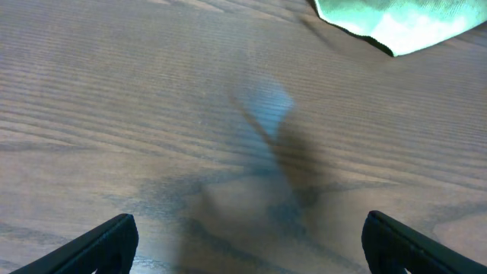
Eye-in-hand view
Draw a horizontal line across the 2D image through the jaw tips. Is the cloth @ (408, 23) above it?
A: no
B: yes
B: yes
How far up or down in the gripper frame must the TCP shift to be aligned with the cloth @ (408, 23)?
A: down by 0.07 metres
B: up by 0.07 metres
B: up by 0.07 metres
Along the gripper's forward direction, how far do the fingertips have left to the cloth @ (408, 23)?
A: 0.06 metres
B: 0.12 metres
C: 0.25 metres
C: 0.25 metres
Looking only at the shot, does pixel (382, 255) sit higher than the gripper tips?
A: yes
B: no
B: no
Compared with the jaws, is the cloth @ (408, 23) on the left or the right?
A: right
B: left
A: right
